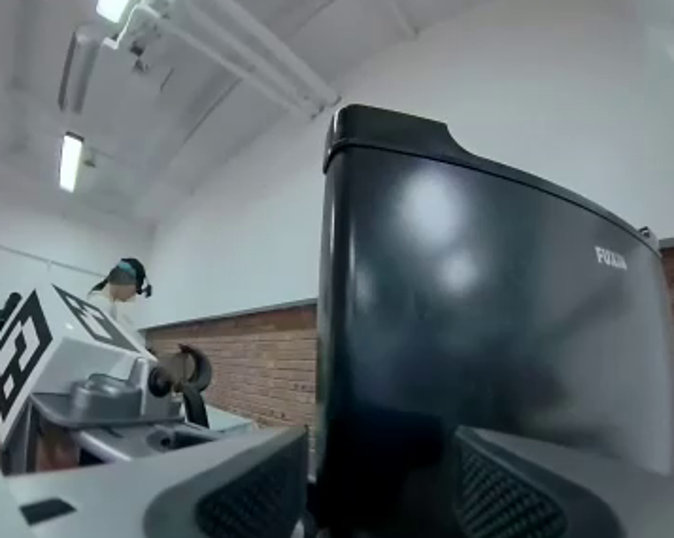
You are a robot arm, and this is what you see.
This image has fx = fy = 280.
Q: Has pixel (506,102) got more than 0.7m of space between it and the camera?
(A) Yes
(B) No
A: A
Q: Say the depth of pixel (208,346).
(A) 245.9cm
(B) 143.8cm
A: A
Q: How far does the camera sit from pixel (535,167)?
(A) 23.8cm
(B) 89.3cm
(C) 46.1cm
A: B
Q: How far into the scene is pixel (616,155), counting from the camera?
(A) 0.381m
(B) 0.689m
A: B
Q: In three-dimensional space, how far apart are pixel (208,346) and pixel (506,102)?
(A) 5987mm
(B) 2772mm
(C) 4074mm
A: B
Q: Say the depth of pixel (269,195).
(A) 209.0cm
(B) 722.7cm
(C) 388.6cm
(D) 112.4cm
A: A
